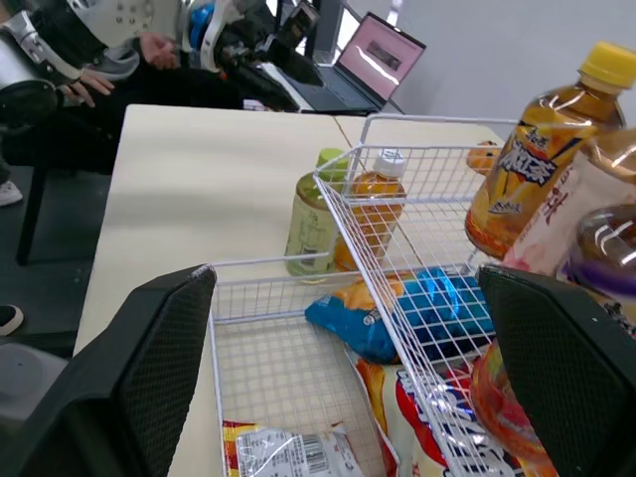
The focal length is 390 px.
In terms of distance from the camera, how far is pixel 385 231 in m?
0.433

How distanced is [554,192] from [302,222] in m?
0.235

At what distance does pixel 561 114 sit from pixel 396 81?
0.991m

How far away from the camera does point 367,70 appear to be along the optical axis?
4.106 ft

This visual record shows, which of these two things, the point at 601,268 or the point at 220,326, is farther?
the point at 220,326

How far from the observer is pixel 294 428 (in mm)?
333

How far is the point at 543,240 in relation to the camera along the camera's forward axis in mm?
245

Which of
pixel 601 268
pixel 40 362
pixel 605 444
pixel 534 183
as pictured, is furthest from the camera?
pixel 40 362

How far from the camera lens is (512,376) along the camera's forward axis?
3.45 inches

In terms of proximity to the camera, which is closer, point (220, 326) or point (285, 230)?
point (220, 326)

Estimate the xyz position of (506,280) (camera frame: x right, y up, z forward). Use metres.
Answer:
(0.044, -0.009, 0.091)

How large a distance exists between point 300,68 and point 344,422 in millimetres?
370

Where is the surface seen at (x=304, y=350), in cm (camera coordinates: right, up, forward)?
(-1.4, -11.0, 39.2)

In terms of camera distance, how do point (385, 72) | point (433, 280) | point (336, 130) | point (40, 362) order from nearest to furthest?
point (433, 280) → point (40, 362) → point (336, 130) → point (385, 72)

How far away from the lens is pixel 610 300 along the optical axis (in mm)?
140

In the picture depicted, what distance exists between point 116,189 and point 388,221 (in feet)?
1.207

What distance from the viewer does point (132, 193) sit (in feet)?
1.718

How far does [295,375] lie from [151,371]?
0.323 meters

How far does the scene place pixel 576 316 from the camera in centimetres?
6.9

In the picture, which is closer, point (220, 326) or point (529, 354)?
point (529, 354)

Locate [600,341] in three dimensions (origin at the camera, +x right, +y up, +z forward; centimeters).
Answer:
(4.7, -1.7, 6.3)

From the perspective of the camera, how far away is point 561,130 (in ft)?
0.828
